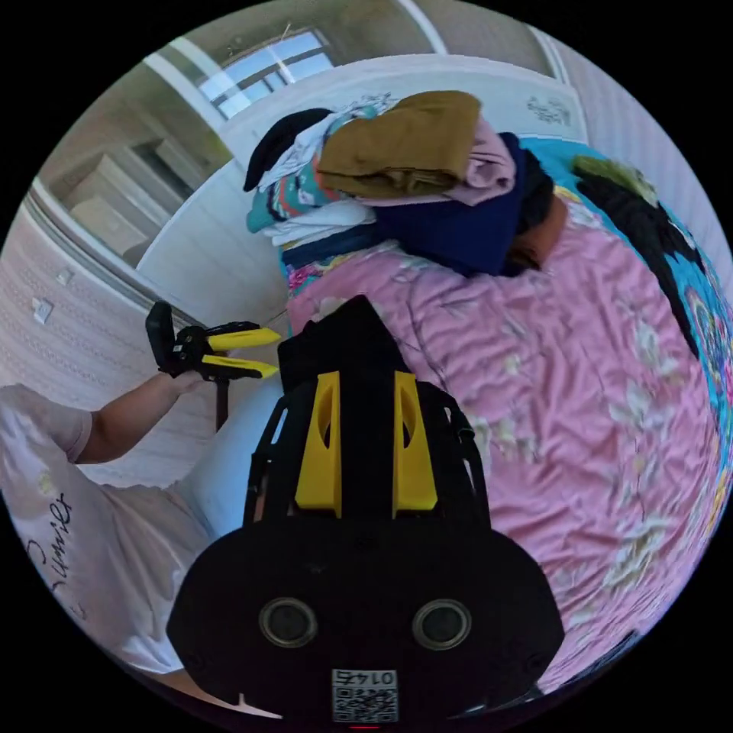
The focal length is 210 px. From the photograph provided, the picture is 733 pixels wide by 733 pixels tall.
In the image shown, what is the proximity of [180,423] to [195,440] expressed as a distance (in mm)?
179

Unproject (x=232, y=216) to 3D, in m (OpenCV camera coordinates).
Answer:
(-0.810, -0.935, 0.922)

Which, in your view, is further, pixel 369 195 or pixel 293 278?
pixel 293 278

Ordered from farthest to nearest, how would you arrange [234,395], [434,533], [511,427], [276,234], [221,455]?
[234,395], [276,234], [221,455], [511,427], [434,533]

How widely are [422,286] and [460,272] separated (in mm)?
88

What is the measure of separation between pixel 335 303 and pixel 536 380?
0.448 metres

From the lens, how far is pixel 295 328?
53.4cm

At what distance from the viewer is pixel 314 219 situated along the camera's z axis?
48.7 cm

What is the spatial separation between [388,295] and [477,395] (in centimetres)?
27.5

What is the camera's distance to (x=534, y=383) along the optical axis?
28.3 cm

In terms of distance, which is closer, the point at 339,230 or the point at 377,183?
the point at 377,183

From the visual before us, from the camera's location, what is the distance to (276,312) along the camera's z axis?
5.739 feet

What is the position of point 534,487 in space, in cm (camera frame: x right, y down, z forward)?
(24.8, 17.0, 23.1)

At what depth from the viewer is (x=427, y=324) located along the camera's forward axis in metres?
0.385

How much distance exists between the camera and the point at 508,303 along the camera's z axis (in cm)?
34.6

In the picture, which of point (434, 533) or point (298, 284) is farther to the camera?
point (298, 284)

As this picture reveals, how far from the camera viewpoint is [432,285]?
41.6cm

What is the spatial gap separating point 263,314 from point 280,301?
21.5 cm

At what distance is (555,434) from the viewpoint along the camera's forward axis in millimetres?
246

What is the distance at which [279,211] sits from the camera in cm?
42.6

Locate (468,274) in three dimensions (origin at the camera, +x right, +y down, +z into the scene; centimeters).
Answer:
(21.5, -20.8, 39.7)

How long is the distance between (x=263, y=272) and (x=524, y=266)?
1.594 m

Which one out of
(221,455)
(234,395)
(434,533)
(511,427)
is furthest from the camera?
(234,395)
